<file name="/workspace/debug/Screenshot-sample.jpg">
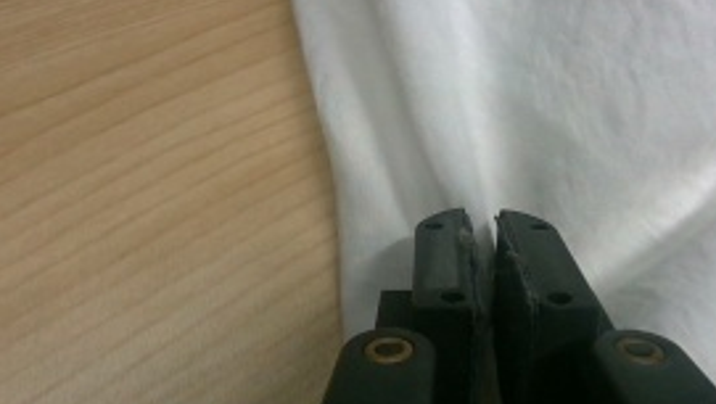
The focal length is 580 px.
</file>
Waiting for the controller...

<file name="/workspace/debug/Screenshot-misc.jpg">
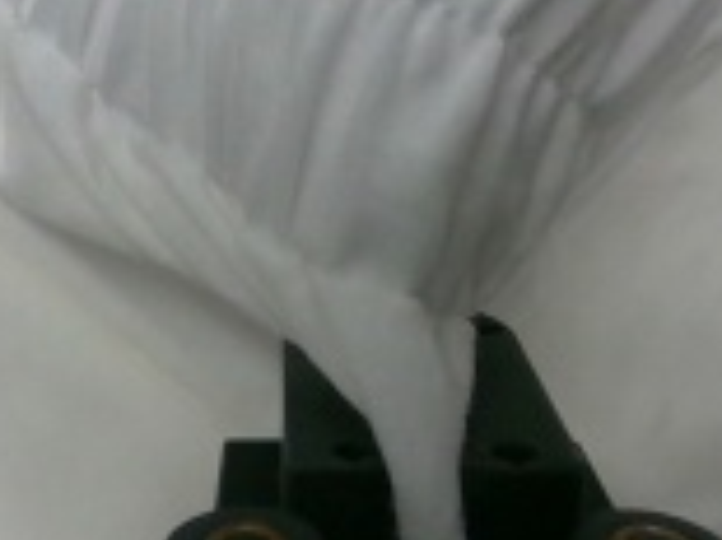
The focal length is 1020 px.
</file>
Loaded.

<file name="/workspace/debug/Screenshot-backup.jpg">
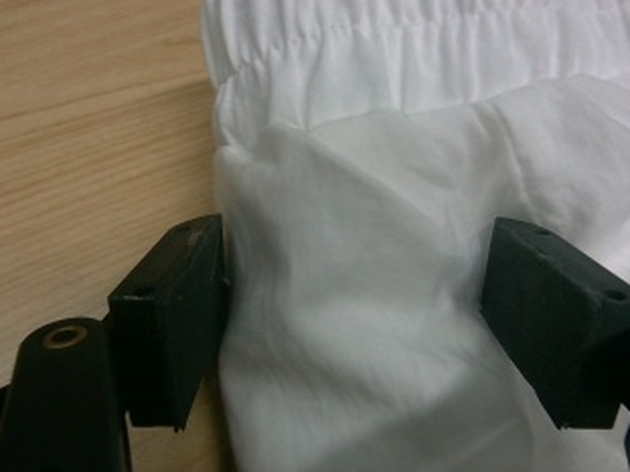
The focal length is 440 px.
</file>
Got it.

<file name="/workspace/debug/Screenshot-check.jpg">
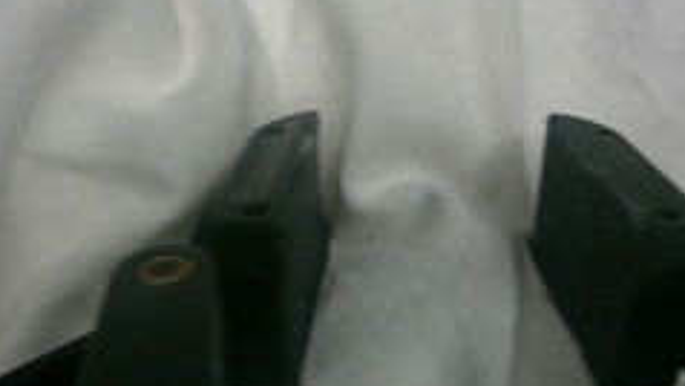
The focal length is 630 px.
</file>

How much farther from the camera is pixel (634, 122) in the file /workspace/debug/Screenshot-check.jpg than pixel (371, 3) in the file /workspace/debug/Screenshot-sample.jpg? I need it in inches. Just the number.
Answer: 1.1
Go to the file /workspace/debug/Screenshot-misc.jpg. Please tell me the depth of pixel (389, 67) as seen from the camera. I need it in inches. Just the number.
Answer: 3.3
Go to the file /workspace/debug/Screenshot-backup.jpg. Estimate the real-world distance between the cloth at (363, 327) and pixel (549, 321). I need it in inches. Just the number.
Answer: 1.3
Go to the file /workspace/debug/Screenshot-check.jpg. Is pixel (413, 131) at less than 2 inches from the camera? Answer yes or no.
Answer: no
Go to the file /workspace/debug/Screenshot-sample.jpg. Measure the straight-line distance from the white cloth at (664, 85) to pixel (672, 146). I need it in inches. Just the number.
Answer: 0.6
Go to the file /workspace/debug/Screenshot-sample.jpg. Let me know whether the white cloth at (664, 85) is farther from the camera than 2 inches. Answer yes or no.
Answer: yes
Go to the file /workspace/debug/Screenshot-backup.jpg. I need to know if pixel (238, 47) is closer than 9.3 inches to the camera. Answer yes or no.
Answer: yes
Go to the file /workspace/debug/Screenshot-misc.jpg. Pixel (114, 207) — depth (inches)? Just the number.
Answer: 4.2
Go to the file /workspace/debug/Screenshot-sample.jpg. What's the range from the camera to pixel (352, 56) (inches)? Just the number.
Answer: 5.2
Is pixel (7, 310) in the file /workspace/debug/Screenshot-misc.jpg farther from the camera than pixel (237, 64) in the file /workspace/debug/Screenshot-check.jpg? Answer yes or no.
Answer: yes
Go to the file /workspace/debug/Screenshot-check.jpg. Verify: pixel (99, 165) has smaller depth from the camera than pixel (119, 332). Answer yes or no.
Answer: no
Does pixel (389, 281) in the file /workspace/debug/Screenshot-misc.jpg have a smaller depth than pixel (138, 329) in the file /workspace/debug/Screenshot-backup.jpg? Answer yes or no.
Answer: no
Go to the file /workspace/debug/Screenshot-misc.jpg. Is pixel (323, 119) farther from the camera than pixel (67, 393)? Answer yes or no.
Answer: no
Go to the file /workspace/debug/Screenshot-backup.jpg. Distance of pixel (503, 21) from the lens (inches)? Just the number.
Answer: 4.9
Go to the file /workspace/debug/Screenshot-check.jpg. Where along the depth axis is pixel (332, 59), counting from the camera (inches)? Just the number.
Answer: 5.5
